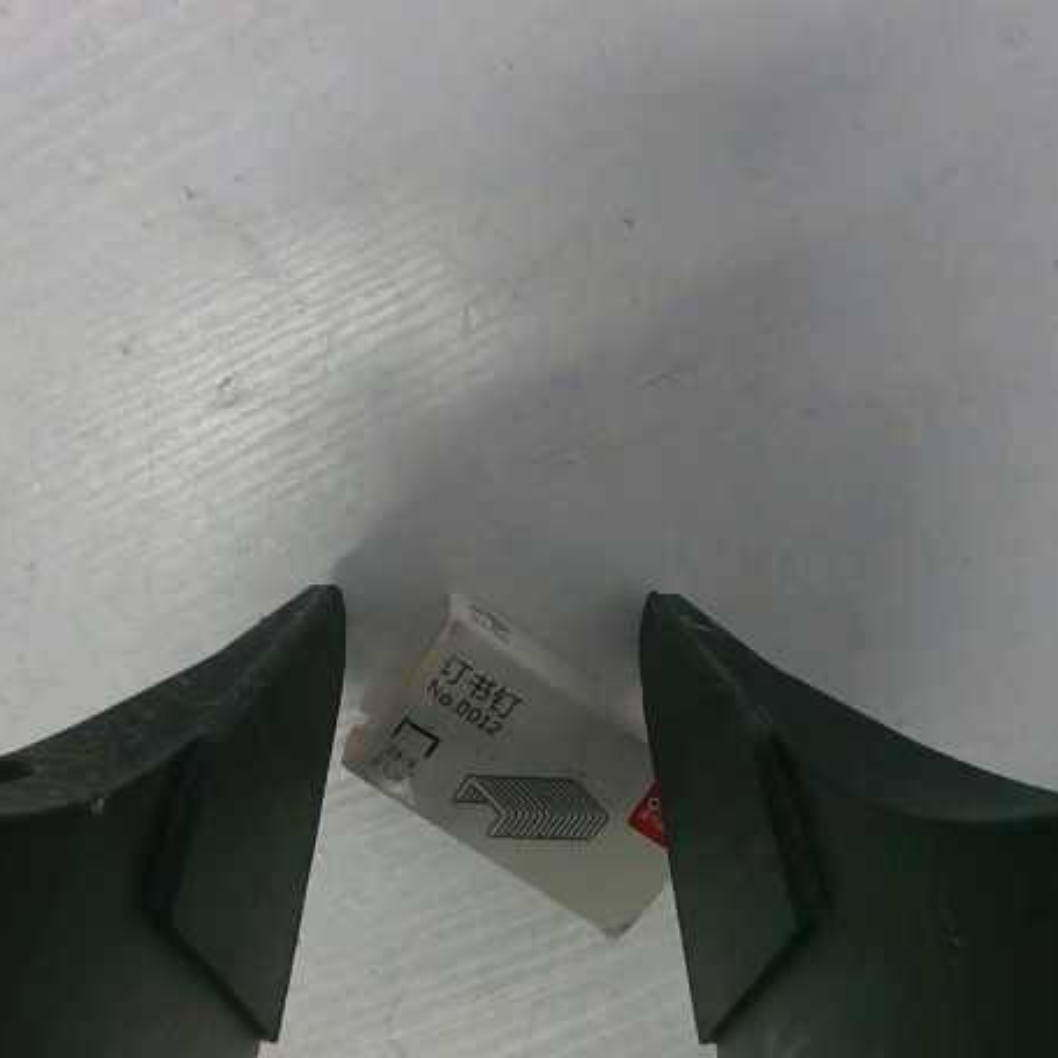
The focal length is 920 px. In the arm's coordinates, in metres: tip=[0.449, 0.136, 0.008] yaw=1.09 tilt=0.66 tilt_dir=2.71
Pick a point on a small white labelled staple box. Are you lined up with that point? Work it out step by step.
Small white labelled staple box: pixel (490, 745)
Spot straight below the gripper: (490, 613)
Offset right in the image ≈ 0.002 m
Offset up in the image ≈ -0.016 m
Image right, in the arm's axes = (cos(yaw), sin(yaw)) = (cos(1.09), sin(1.09)) = (0.462, 0.887)
Image up, in the arm's axes = (-sin(yaw), cos(yaw)) = (-0.887, 0.462)
Move = offset right · image right + offset up · image up = 0.002 · (0.462, 0.887) + (-0.016) · (-0.887, 0.462) = (0.015, -0.006) m
New position = tip + move = (0.449, 0.136) + (0.015, -0.006) = (0.464, 0.130) m
Distance to move = √(0.015² + (-0.006)²) = 0.016 m
Lined up (within 0.02 m)? 0.016 < 0.02, so yes
